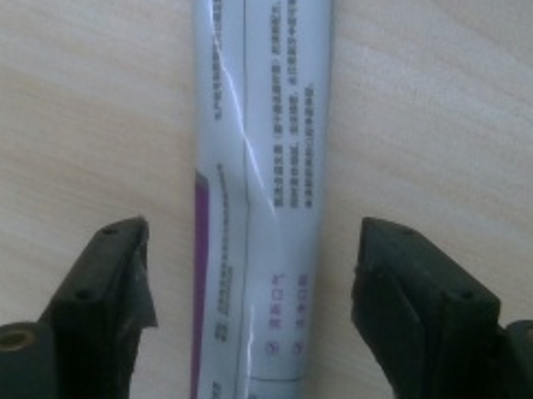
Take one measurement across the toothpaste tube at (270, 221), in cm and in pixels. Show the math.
True size: about 3.1 cm
Opposite edges: (195, 217), (318, 224)
Size in the image = sqrt((318 - 195)^2 + (224 - 217)^2) = 123 px
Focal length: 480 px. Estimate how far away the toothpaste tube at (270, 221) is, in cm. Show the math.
Distance from the camera = focal length * true size / size in the image = 480 * 3.1 / 123 = 12.1 cm
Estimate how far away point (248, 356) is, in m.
0.118
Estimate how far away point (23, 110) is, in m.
0.152
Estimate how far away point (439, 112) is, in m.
0.133
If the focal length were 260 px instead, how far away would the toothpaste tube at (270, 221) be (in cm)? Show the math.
Distance from the camera = focal length * true size / size in the image = 260 * 3.1 / 123 = 6.6 cm
